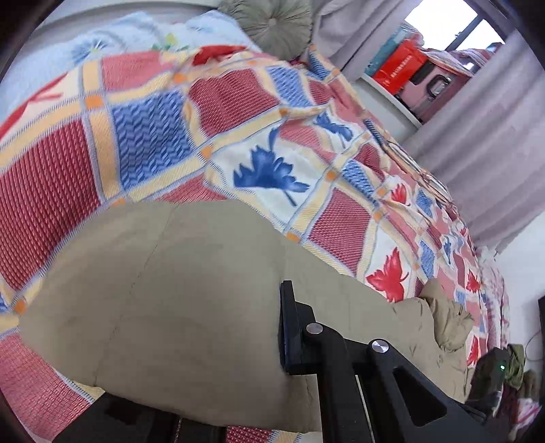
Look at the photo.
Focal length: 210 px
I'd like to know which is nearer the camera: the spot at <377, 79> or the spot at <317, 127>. The spot at <317, 127>.
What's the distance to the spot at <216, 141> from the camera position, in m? 0.250 meters.
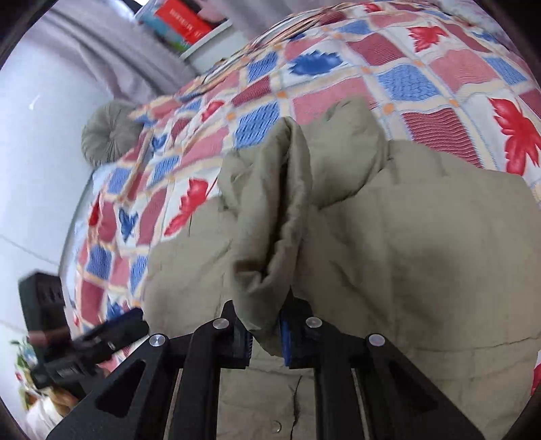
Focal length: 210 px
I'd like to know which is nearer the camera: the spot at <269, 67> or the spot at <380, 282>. The spot at <380, 282>.
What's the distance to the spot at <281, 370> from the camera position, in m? 0.167 meters.
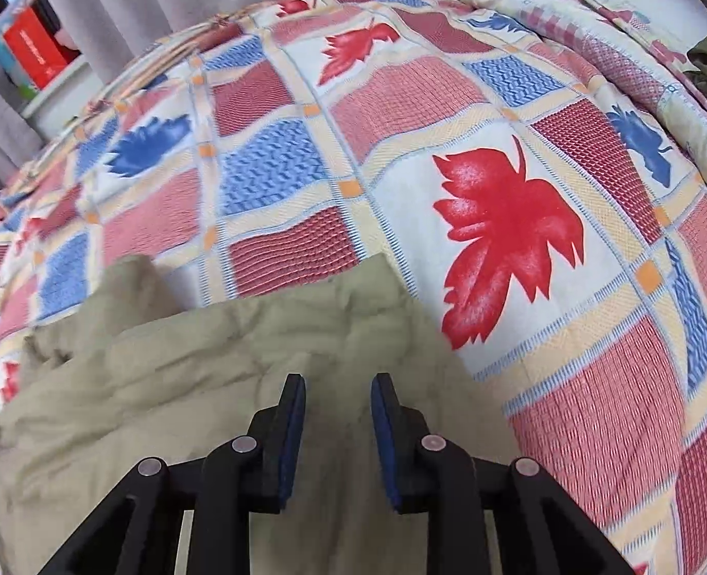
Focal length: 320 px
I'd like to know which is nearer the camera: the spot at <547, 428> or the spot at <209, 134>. The spot at <547, 428>.
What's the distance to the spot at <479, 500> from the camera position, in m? 0.052 meters.
